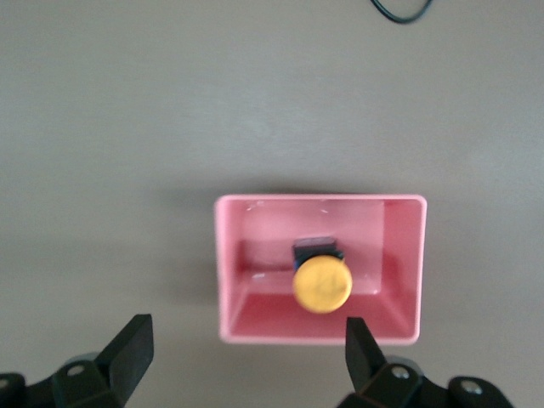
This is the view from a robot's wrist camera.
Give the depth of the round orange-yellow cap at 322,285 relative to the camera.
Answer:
Roughly 22.4 centimeters.
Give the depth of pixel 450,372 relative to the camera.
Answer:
Roughly 31.2 centimeters.
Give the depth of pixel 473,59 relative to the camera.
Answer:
Roughly 27.5 centimeters.
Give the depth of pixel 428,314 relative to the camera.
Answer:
Roughly 30.5 centimeters.
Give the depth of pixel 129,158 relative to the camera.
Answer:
Roughly 29.5 centimeters.
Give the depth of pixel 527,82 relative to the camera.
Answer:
Roughly 27.6 centimeters.
